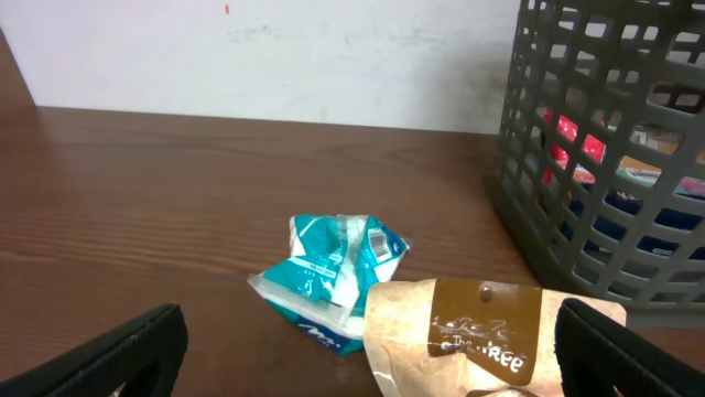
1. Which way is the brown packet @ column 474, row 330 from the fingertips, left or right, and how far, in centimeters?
7.7 centimeters right
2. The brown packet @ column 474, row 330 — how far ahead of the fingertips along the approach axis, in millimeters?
97 millimeters
